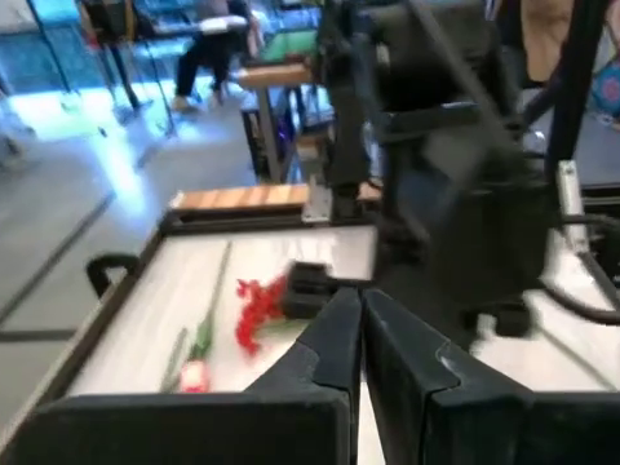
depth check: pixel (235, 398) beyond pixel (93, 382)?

No

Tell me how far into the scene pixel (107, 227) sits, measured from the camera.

Around 2.446 metres.

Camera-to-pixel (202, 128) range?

Maybe 3.659 metres.

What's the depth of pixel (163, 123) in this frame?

The depth is 3.879 metres.

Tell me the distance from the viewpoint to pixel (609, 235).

I'd say 0.731 metres.

